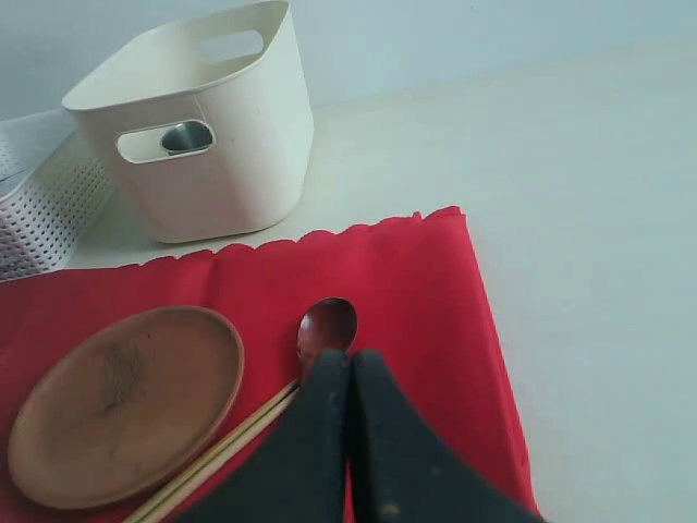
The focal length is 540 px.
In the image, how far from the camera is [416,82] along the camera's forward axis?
67.1cm

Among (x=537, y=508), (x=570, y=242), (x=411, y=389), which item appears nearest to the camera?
(x=537, y=508)

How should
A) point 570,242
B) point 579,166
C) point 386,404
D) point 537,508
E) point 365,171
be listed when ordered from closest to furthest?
point 386,404, point 537,508, point 570,242, point 579,166, point 365,171

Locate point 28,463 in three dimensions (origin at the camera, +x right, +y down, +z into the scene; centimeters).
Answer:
(-18.8, 13.2, 32.1)

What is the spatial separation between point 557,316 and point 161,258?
0.34m

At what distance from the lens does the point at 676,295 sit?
33.0cm

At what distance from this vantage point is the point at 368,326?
0.36 meters

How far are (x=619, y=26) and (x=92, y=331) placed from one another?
24.72 inches

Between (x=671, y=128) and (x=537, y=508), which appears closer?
(x=537, y=508)

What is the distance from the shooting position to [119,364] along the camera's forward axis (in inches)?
14.82

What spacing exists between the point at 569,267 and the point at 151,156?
37.0cm

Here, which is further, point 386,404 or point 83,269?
point 83,269

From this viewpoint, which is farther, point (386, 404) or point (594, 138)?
point (594, 138)

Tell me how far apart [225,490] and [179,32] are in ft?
2.05

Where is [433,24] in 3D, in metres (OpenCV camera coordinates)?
(0.102, -0.251, 0.627)

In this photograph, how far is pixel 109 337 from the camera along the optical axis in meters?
0.40

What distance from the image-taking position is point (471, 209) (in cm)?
44.5

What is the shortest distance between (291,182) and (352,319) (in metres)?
0.18

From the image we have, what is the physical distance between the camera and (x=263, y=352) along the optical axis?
1.186 ft

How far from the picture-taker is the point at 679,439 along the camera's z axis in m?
0.26

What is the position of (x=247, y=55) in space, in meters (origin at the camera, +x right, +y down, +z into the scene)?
(-0.116, -0.218, 0.633)

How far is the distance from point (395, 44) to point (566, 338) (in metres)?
0.44

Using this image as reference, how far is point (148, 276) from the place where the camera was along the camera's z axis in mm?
463
